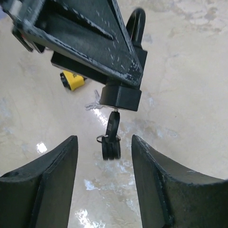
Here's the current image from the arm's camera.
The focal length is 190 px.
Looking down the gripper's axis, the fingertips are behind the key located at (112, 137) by 0.8 centimetres.
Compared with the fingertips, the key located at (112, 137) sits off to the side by 0.7 centimetres right.
